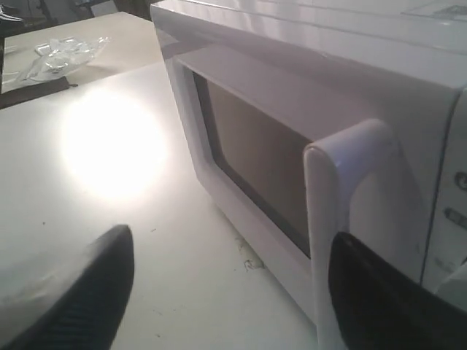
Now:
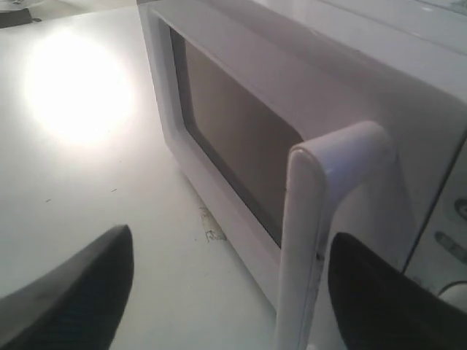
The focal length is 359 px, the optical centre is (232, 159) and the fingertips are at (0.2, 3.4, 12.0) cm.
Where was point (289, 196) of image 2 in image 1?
[308, 193]
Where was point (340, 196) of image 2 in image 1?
[352, 185]
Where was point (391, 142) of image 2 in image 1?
[392, 133]
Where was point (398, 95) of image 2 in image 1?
[391, 90]
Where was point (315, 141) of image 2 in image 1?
[324, 139]
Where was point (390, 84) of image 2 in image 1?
[383, 83]
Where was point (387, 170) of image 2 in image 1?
[393, 160]
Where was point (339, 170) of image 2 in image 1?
[347, 162]
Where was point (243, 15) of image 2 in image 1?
[255, 48]
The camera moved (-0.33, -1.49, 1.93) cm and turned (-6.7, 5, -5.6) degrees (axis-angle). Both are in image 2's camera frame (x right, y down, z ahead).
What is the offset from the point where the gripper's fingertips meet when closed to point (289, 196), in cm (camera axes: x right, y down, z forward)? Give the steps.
Match in image 1: (308, 193)
Lens distortion: small
Corrected for the turn = (308, 193) rotated by (6.7, -5, 5.6) degrees = (274, 156)
Parallax in y = 156 − 196 = -40 px
Pixels from centre = 156 − 159 = -3 px
Depth = (focal length × move down − pixels from centre × move ahead) ÷ parallax = (359 × (-1.49) − (-3) × 1.93) ÷ (-40) = (-534.91 − (-5.79)) ÷ (-40) = -529.12 ÷ (-40) = 13.2 cm
Right of the camera = (x − centre x) × depth ÷ focal length = (289 − 232) × 13.2 ÷ 359 = 2.1 cm
Down from the camera = (y − centre y) × depth ÷ focal length = (196 − 159) × 13.2 ÷ 359 = 1.4 cm
Offset = (right, down, depth) − fingertips = (2.1, 1.4, 13.2) − (0.2, 3.4, 12.0) = (1.9, -2.0, 1.2) cm
Between the fingers? no
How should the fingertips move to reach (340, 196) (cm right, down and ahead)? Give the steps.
Match in image 1: (352, 185)
Lens distortion: small
Corrected for the turn = (352, 185) rotated by (6.7, -5, 5.6) degrees = (317, 153)
Parallax in y = 153 − 196 = -43 px
Pixels from centre = 153 − 159 = -6 px
Depth = (focal length × move down − pixels from centre × move ahead) ÷ parallax = (359 × (-1.49) − (-6) × 1.93) ÷ (-43) = (-534.91 − (-11.58)) ÷ (-43) = -523.33 ÷ (-43) = 12.2 cm
Right of the camera = (x − centre x) × depth ÷ focal length = (340 − 232) × 12.2 ÷ 359 = 3.7 cm
Down from the camera = (y − centre y) × depth ÷ focal length = (196 − 159) × 12.2 ÷ 359 = 1.3 cm
Offset = (right, down, depth) − fingertips = (3.7, 1.3, 12.2) − (0.2, 3.4, 12.0) = (3.5, -2.1, 0.2) cm
Between the fingers? no
